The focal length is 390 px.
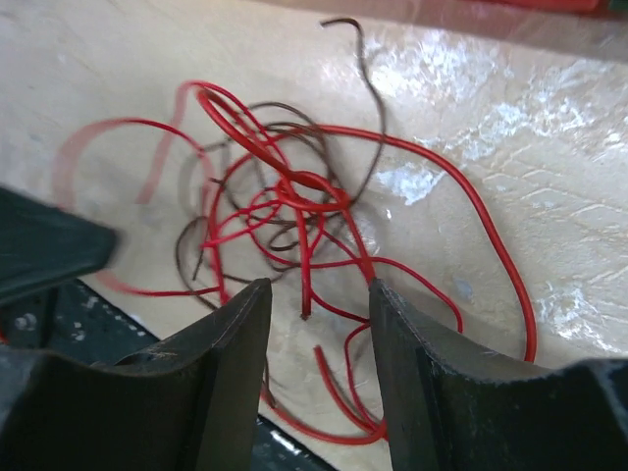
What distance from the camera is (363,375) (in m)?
0.175

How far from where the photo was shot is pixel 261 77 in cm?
18.6

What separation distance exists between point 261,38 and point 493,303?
15.8cm

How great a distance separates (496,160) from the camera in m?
0.141

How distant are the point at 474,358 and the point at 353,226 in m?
0.100

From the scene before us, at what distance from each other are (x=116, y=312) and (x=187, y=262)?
7.8 centimetres

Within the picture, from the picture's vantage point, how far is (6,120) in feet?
0.997

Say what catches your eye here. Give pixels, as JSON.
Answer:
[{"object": "wires", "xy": [295, 201]}]

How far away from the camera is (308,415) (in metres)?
0.192

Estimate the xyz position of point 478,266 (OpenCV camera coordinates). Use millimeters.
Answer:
(60, 10, 148)

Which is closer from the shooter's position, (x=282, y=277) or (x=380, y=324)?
(x=380, y=324)

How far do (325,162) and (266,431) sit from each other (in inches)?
5.60

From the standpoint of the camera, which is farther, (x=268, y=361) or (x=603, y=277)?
(x=268, y=361)

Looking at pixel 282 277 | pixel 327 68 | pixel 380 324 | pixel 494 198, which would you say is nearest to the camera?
pixel 380 324

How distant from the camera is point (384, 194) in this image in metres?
0.163

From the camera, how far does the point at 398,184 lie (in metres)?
0.159

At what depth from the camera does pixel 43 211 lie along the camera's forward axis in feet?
0.376

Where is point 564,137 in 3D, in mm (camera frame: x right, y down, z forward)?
(83, -35, 130)
